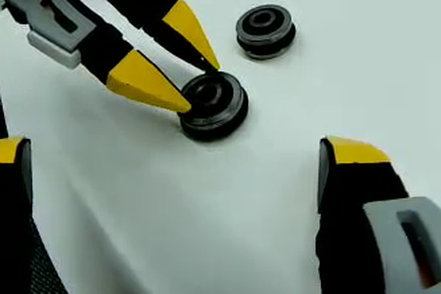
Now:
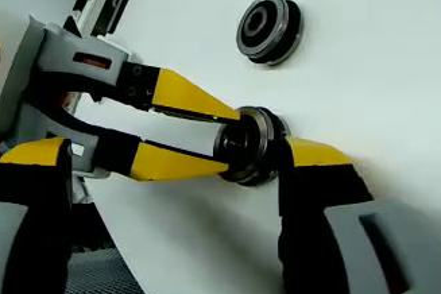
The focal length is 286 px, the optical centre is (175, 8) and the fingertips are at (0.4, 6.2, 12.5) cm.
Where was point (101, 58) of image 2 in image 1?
out of view
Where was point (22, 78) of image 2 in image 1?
out of view
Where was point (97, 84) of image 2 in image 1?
out of view
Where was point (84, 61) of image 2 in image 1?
out of view
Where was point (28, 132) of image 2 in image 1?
out of view
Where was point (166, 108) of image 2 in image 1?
[169, 31]
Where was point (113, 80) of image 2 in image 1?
out of view
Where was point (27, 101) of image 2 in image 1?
out of view
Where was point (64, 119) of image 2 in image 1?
out of view
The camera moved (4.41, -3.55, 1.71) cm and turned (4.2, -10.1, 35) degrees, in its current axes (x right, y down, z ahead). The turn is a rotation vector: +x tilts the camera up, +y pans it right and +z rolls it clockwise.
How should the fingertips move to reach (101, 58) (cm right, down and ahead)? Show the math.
Match in image 1: out of view, so can't triangulate
Depth by eye ≈ 16.0 cm
Right of the camera = (x − centre x) × depth / focal length = (101 − 175) × 16.0 / 286 = -4.1 cm
Down from the camera = (y − centre y) × depth / focal length = (58 − 8) × 16.0 / 286 = 2.8 cm
Offset = (right, down, depth) − fingertips = (-4.1, 2.8, 16.0) − (0.4, 6.2, 12.5) = (-4.5, -3.4, 3.5) cm
Would closing now pinch that exact spot? no
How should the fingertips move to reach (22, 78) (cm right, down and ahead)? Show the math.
Match in image 1: out of view, so can't triangulate
Depth by eye ≈ 15.1 cm
Right of the camera ≈ -9.2 cm
Down from the camera ≈ 4.2 cm
Offset = (right, down, depth) − fingertips = (-9.2, 4.2, 15.1) − (0.4, 6.2, 12.5) = (-9.6, -2.0, 2.6) cm
Would closing now pinch that exact spot? no
